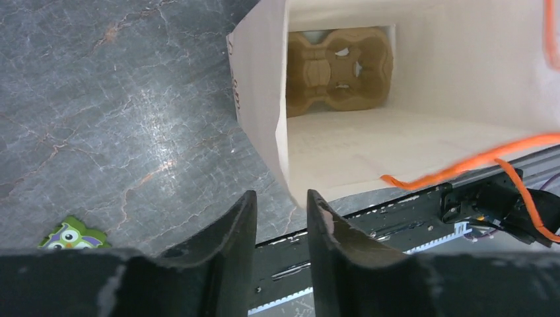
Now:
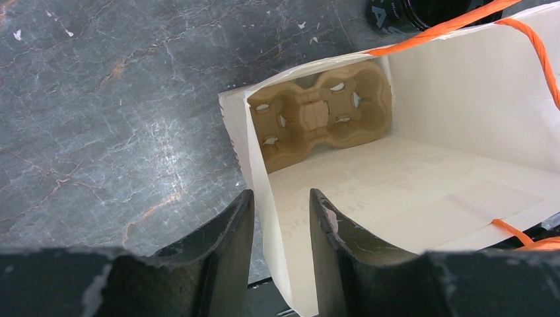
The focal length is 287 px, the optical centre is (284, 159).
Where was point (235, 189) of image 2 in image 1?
[231, 155]
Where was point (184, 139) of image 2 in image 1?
[180, 105]
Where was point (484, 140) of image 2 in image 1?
[469, 102]
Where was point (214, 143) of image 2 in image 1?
[210, 110]
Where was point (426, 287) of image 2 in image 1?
on the gripper
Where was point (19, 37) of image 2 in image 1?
out of view
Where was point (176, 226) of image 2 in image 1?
[174, 192]
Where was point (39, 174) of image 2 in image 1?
[35, 139]
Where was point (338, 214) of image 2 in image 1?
on the gripper
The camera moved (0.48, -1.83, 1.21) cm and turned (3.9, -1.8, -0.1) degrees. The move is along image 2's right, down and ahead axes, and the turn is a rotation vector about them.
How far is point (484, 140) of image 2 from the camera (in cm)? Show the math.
Same point in image 1: (469, 102)
Lens distortion: small
Corrected for the turn = (469, 102) rotated by (-3.9, 1.8, 0.1) degrees = (480, 121)
Disparity in y = 121 − 140 = -19 px
Pixels from centre = 121 − 159 = -38 px
Depth = (focal length × move down − pixels from centre × move ahead) ÷ disparity = (287 × (-1.83) − (-38) × 1.21) ÷ (-19) = (-525.21 − (-45.98)) ÷ (-19) = -479.23 ÷ (-19) = 25.2 cm
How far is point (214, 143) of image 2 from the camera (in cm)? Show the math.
Same point in image 1: (210, 110)
Lens distortion: small
Corrected for the turn = (210, 110) rotated by (-3.9, 1.8, 0.1) degrees = (220, 130)
Disparity in y = 130 − 143 = -13 px
Pixels from centre = 130 − 159 = -29 px
Depth = (focal length × move down − pixels from centre × move ahead) ÷ disparity = (287 × (-1.83) − (-29) × 1.21) ÷ (-13) = (-525.21 − (-35.09)) ÷ (-13) = -490.12 ÷ (-13) = 37.7 cm
